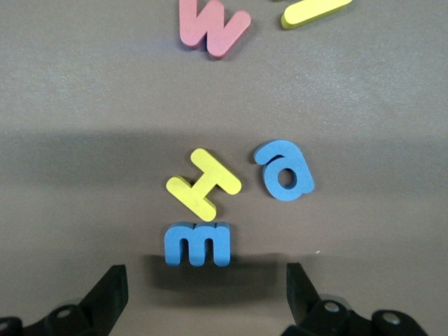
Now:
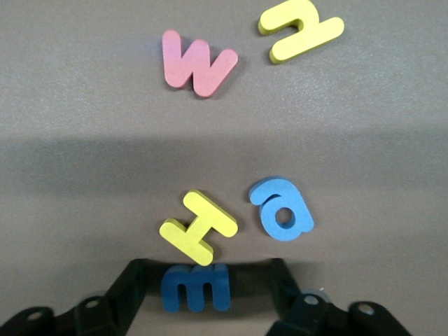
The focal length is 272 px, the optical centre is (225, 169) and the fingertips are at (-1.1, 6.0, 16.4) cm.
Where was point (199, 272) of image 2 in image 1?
[202, 228]
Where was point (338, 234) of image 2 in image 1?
[337, 198]
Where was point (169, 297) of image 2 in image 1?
[171, 250]
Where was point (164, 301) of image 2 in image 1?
[166, 254]
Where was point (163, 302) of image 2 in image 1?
[166, 255]
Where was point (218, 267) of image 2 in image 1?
[220, 225]
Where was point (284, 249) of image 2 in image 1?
[284, 211]
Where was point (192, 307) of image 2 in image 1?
[193, 262]
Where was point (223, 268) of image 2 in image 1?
[225, 225]
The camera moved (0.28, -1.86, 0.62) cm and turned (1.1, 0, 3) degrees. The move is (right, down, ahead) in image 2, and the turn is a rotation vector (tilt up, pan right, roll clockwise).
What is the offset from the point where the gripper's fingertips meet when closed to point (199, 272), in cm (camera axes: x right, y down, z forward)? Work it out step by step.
Match in image 1: (202, 228)
Lens distortion: small
Without the rotation = (202, 228) rotated by (-1.1, 0, -3) degrees = (205, 235)
Disparity in y = 235 - 272 = -37 px
Pixels from centre = 235 - 169 = 66 px
Depth = (focal length × move down - pixels from centre × move ahead) / disparity = (272 × (-1.86) - 66 × 0.62) / (-37) = (-505.92 - 40.92) / (-37) = -546.84 / (-37) = 14.8 cm
Right of the camera = (x - centre x) × depth / focal length = (199 - 225) × 14.8 / 272 = -1.4 cm
Down from the camera = (y - centre y) × depth / focal length = (272 - 169) × 14.8 / 272 = 5.6 cm
From the fingertips = (right, down, depth) - fingertips = (-1.4, 5.6, 14.8) - (-1.1, 6.0, 16.4) = (-0.3, -0.4, -1.6) cm
Between the fingers? yes
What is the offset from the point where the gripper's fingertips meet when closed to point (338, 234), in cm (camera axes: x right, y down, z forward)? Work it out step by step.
Match in image 1: (337, 198)
Lens distortion: small
Without the rotation = (337, 198) rotated by (-1.1, 0, -3) degrees = (339, 197)
Disparity in y = 197 - 234 = -37 px
Pixels from centre = 197 - 169 = 28 px
Depth = (focal length × move down - pixels from centre × move ahead) / disparity = (272 × (-1.86) - 28 × 0.62) / (-37) = (-505.92 - 17.36) / (-37) = -523.28 / (-37) = 14.1 cm
Right of the camera = (x - centre x) × depth / focal length = (338 - 225) × 14.1 / 272 = 5.9 cm
Down from the camera = (y - centre y) × depth / focal length = (234 - 169) × 14.1 / 272 = 3.4 cm
From the fingertips = (right, down, depth) - fingertips = (5.9, 3.4, 14.1) - (-1.1, 6.0, 16.4) = (7.0, -2.6, -2.3) cm
Between the fingers? no
